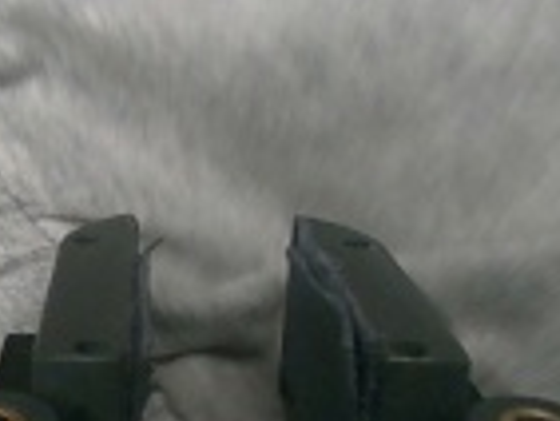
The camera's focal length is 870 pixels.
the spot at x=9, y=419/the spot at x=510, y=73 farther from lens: the spot at x=510, y=73
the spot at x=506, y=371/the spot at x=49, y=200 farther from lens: the spot at x=49, y=200
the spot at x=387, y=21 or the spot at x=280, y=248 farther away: the spot at x=387, y=21
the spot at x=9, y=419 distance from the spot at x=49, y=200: 85 mm
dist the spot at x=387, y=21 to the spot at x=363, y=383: 104 mm
